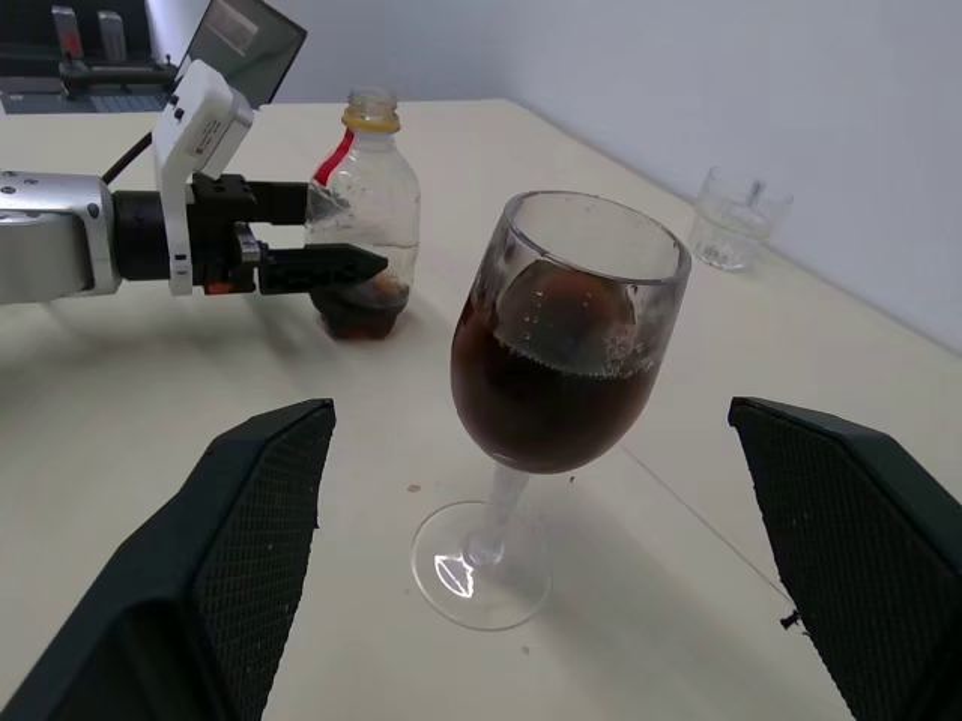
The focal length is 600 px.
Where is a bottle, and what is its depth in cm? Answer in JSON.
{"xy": [363, 191], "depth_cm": 33.8}
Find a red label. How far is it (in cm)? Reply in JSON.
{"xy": [322, 176], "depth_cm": 34.0}
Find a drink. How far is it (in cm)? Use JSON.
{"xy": [549, 394], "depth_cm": 17.7}
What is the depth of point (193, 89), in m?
0.281
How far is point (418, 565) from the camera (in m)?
0.276
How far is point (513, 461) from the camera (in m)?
0.200
